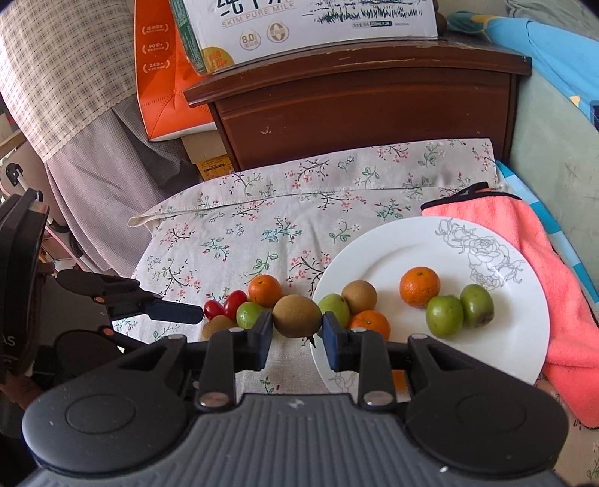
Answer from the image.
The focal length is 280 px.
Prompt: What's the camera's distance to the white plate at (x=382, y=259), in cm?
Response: 25.2

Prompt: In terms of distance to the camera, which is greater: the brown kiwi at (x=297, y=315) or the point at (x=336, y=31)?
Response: point at (x=336, y=31)

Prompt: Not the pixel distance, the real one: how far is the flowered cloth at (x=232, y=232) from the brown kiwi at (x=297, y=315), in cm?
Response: 23.9

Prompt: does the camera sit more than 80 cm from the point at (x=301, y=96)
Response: no

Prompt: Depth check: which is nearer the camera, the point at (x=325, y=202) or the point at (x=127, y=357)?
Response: point at (x=127, y=357)

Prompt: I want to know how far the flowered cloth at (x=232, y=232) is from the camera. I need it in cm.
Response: 35.2

